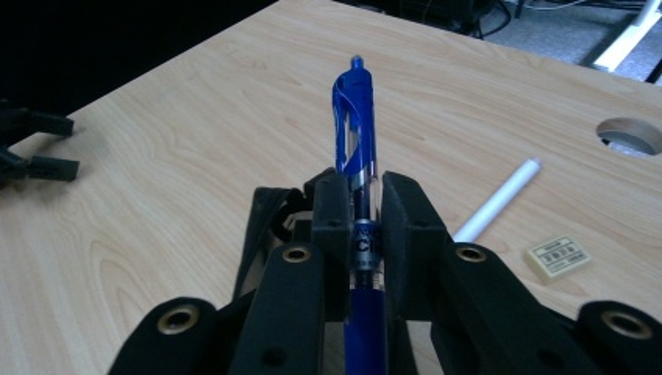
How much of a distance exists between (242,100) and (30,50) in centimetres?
36.8

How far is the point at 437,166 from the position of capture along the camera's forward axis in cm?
30.5

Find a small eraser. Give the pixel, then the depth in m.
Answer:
[559,257], 0.223 m

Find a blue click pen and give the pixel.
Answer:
[355, 133]

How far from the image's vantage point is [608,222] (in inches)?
9.69

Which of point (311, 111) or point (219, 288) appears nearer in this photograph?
point (219, 288)

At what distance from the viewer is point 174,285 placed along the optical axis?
26.9cm

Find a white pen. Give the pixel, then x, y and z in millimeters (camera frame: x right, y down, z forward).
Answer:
[500,200], at (131, 11, 260)

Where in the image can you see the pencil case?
[266,224]

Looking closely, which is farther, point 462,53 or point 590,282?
point 462,53

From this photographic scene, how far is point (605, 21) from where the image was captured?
1.412m

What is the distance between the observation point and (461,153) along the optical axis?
0.310 meters

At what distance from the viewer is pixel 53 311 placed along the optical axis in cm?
27.0

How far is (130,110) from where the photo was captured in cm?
44.9

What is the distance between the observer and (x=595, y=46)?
1.317m

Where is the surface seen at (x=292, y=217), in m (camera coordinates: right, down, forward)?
(-0.031, 0.025, 0.280)

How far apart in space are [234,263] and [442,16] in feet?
5.000

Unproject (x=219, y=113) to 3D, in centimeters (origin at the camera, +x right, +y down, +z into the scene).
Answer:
(-13.5, -8.9, 41.1)

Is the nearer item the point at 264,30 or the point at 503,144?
the point at 503,144

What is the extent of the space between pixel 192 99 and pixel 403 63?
273 millimetres

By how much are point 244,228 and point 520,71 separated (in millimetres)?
340
